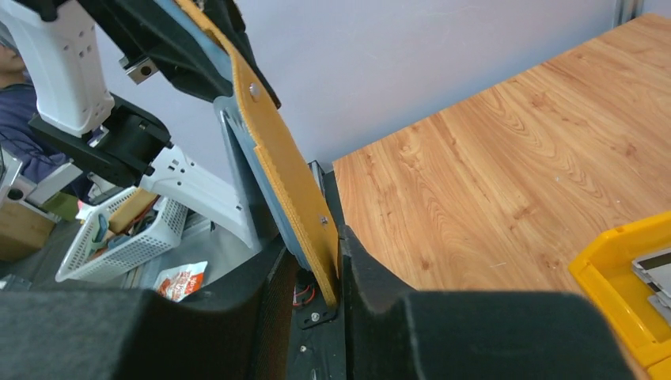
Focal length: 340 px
How far must I push the gripper forward so the fingertips line up with the yellow bin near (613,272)?
a: 1.4 centimeters
b: 2.8 centimeters
c: 5.5 centimeters
d: 10.8 centimeters
d
How far left or right should I steer the arm to line up with the yellow bin?
a: 35.0 centimeters to the left
b: 35.0 centimeters to the right
b
